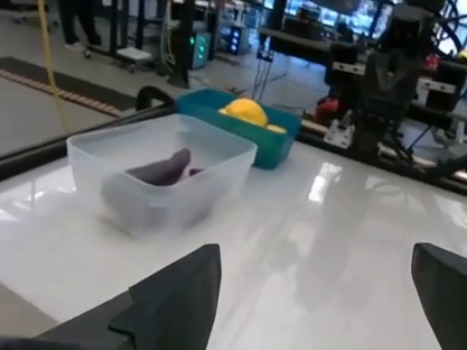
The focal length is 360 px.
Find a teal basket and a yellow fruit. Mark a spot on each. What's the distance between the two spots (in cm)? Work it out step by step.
Teal basket: at (196, 109), depth ≈ 55.1 cm
Yellow fruit: at (243, 109), depth ≈ 56.6 cm
Gap in the image plane ≈ 7.0 cm
Depth gap = 56.6 − 55.1 = 1.5 cm
Distance = √(gap in the image plane² + depth gap²) = √(7.0² + 1.5²) = 7.2 cm
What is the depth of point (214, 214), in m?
0.42
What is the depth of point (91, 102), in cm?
292.8
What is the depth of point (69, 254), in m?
0.31
